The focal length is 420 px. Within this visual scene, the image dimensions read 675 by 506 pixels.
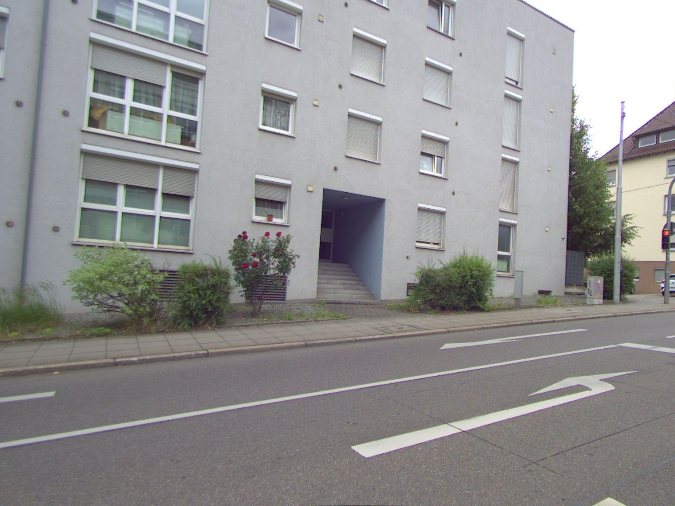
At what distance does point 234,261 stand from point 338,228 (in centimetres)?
757

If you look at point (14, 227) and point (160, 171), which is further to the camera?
point (160, 171)

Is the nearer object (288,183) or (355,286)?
(288,183)

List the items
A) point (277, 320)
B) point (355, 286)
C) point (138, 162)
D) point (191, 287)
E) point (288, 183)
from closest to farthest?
1. point (191, 287)
2. point (277, 320)
3. point (138, 162)
4. point (288, 183)
5. point (355, 286)

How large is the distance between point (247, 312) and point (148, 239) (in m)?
3.36

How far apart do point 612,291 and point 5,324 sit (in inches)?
791

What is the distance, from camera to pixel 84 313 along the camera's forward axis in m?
10.5

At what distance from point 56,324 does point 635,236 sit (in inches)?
1599

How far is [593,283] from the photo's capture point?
1618 centimetres

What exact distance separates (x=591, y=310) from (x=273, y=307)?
33.8 feet

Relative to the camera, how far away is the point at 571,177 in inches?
826

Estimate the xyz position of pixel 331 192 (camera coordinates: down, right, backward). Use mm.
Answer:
(-2087, -200, -14984)

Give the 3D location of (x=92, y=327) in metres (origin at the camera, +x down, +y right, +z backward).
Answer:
(1.42, -4.84, -8.50)

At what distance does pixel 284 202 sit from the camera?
43.8 ft

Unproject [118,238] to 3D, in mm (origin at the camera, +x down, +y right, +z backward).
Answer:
(-379, -5754, -11295)

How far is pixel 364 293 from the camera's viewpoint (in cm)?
1496

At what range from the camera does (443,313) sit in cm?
1216

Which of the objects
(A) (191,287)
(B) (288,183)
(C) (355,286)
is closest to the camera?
(A) (191,287)

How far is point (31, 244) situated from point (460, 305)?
1173 centimetres

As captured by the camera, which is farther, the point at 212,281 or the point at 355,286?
the point at 355,286

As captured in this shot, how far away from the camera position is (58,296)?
10.5 metres

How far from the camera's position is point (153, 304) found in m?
9.53

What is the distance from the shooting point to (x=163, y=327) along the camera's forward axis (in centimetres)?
923
